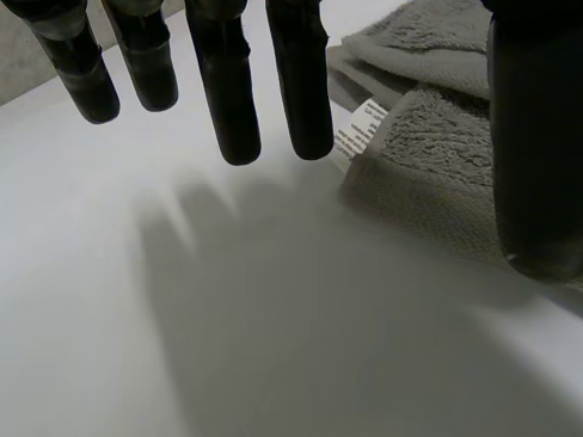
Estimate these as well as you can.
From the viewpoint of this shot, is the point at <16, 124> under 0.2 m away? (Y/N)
N

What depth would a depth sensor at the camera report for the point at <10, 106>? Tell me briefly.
The point at <10, 106> lies at roughly 0.540 m from the camera.

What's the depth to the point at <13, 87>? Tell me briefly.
From the viewpoint of this photo, the point at <13, 87> is 0.569 m away.

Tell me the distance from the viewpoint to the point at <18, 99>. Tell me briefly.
From the lens, the point at <18, 99> is about 0.557 m away.

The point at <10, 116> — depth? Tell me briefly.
In this image, the depth of the point at <10, 116> is roughly 0.485 m.

